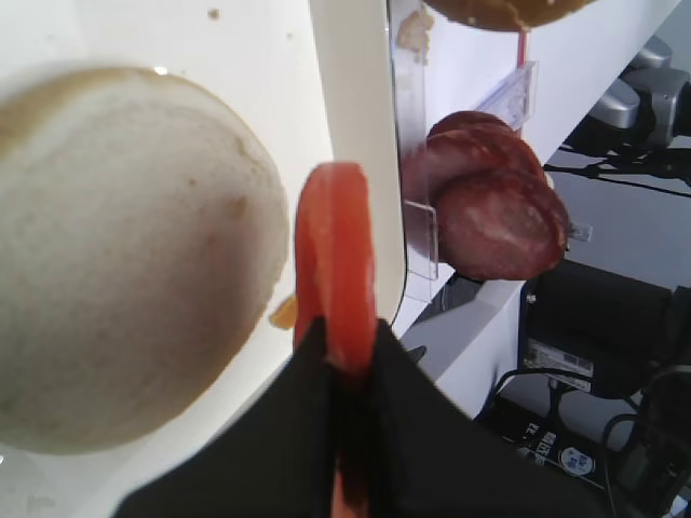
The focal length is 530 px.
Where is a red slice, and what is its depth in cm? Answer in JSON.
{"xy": [335, 253], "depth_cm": 9.4}
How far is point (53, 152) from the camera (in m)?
0.10
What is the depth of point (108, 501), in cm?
15.8
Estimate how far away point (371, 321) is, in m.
0.10
